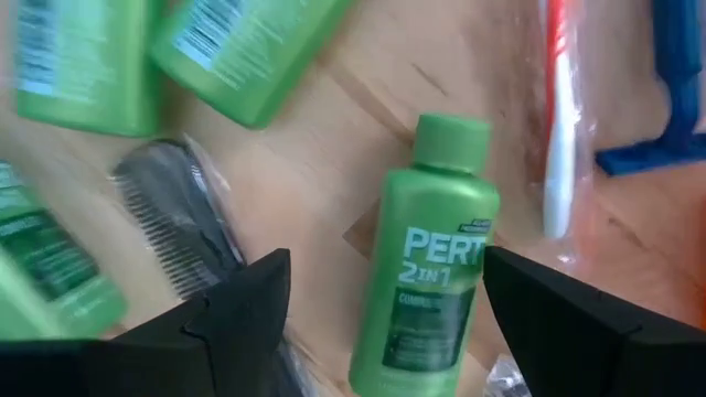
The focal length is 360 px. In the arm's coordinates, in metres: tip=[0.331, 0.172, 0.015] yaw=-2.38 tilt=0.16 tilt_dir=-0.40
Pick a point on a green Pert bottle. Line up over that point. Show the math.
Green Pert bottle: pixel (439, 207)
Going straight down, the gripper lands at: (394, 259)
Offset right in the image ≈ 0.012 m
Offset up in the image ≈ 0.016 m
Image right, in the arm's axes = (cos(yaw), sin(yaw)) = (cos(-2.38), sin(-2.38)) = (-0.724, -0.690)
Image up, in the arm's axes = (-sin(yaw), cos(yaw)) = (0.690, -0.724)
Move = offset right × image right + offset up × image up = 0.012 × (-0.724, -0.690) + 0.016 × (0.690, -0.724) = (0.002, -0.020) m
New position = tip + move = (0.331, 0.172) + (0.002, -0.020) = (0.333, 0.152) m
Distance to move = √(0.002² + (-0.020)²) = 0.02010 m
Already lined up (within 0.02 m)? 0.02010 ≥ 0.02, so no
